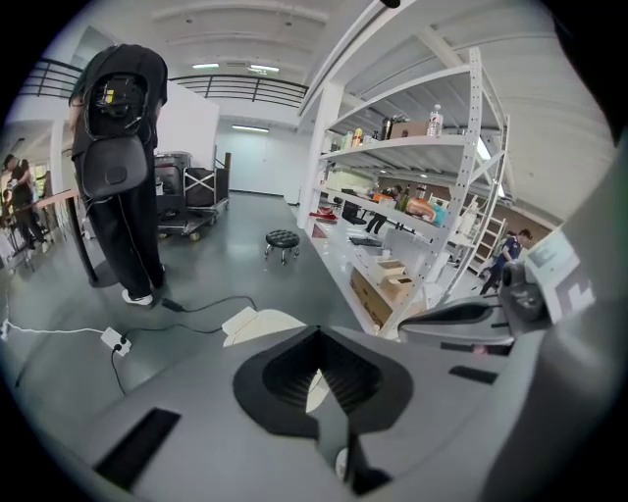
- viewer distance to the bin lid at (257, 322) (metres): 0.4
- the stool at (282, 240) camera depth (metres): 1.3
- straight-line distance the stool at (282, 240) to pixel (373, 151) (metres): 1.1
